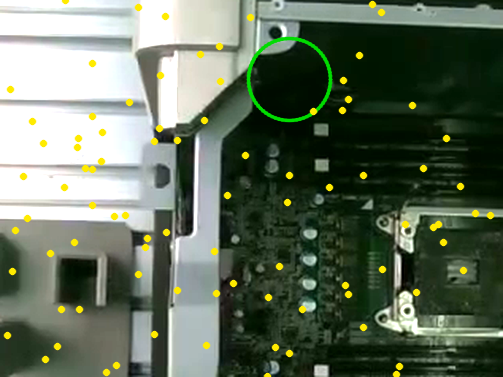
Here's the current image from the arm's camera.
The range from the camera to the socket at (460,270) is 37 cm.
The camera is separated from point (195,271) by 22 cm.
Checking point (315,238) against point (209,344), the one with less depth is point (209,344).
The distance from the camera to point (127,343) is 36 cm.
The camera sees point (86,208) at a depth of 38 cm.
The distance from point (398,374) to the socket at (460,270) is 7 cm.
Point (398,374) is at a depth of 36 cm.
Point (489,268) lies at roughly 37 cm from the camera.
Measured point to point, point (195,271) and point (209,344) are 3 cm apart.
